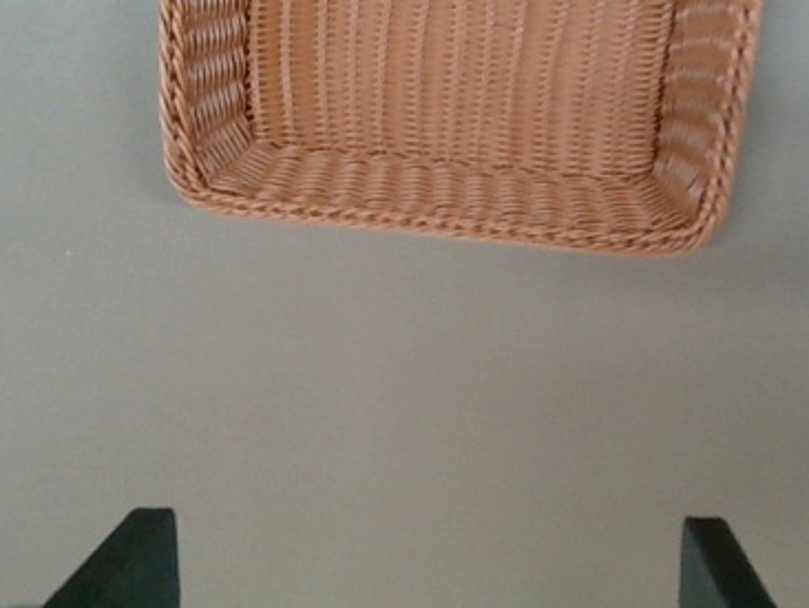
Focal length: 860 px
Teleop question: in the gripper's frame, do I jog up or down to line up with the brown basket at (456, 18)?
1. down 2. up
2
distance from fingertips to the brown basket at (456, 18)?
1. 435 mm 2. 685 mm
1
